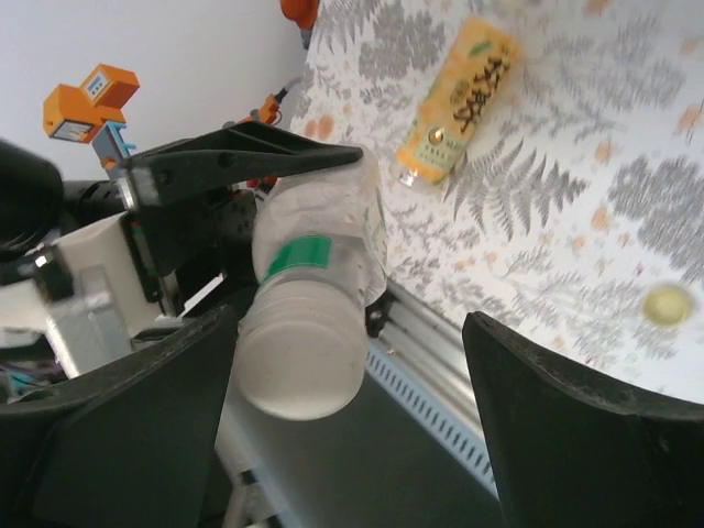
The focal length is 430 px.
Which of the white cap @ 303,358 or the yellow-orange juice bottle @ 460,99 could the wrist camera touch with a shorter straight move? the white cap
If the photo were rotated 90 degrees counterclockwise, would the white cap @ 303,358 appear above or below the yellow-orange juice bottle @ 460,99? below
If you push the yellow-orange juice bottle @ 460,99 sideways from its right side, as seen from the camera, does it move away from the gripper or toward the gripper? toward the gripper
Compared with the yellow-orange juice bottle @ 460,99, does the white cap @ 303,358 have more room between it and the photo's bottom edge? no
